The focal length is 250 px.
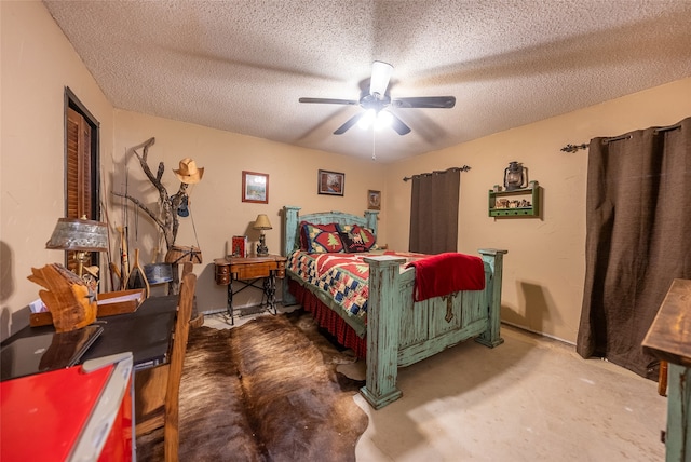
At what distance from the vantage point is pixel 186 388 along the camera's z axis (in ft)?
5.68

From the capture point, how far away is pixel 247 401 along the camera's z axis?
1.66 meters

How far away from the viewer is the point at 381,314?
1.59m

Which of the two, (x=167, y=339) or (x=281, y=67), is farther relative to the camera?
(x=281, y=67)

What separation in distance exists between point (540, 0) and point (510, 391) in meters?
2.31

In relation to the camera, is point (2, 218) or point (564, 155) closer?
point (2, 218)

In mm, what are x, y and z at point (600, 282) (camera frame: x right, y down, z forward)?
(2218, 445, 2209)

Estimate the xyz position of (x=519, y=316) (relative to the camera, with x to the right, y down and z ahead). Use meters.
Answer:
(1.93, 0.95, 2.81)

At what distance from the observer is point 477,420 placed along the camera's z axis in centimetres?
151

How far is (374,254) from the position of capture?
323 cm

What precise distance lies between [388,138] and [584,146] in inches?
75.9

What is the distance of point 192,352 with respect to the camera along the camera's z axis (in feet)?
7.16

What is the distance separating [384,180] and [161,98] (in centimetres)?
328

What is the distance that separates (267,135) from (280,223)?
116 centimetres

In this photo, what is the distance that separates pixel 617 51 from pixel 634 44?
0.24 ft

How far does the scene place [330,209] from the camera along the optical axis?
3.96 m

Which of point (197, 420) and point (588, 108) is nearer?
point (197, 420)

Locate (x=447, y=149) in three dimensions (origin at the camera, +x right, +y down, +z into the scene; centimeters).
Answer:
(143, -114, 357)

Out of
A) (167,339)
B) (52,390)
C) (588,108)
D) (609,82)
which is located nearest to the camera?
(52,390)

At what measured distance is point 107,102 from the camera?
7.64 ft

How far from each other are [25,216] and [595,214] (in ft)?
12.4

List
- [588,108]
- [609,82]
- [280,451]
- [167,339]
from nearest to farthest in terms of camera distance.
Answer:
[167,339] → [280,451] → [609,82] → [588,108]

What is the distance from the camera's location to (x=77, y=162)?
1.77m
